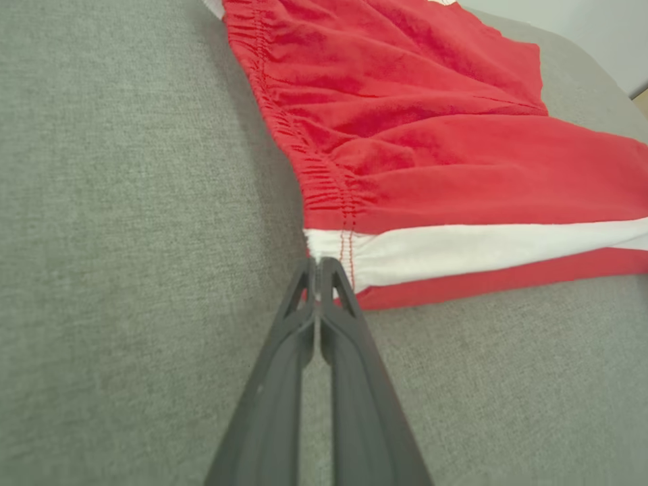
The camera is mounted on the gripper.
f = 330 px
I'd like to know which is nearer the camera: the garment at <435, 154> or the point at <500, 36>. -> It looks like the garment at <435, 154> is nearer.
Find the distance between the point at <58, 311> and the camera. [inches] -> Depth: 3.8 in.
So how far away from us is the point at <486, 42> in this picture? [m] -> Depth: 0.269 m.
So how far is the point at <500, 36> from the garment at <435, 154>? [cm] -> ~20.3 cm
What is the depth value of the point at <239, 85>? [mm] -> I'd say 156 mm.
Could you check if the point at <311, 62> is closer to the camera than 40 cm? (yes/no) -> Yes
